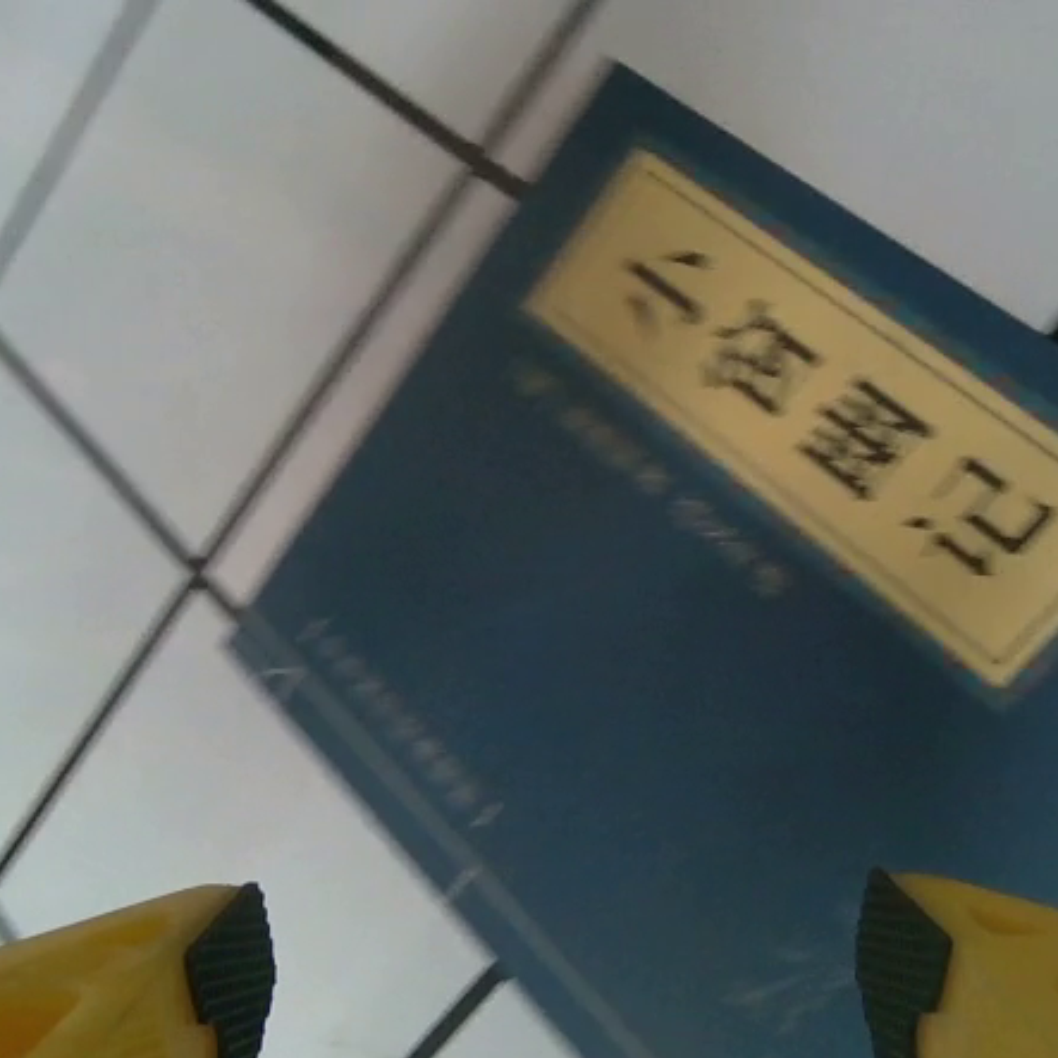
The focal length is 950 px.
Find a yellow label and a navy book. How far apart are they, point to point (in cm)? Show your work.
Yellow label: pixel (932, 488), depth ≈ 12.9 cm
Navy book: pixel (741, 574), depth ≈ 14.0 cm
Offset across the image ≈ 2.7 cm
Depth offset = 14.0 - 12.9 = 1.1 cm
Straight-line distance = sqrt(offset across the image^2 + depth offset^2) = sqrt(2.7^2 + 1.1^2) = 2.9 cm
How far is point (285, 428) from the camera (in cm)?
18.9
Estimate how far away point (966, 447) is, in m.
0.13
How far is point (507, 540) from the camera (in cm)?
15.6
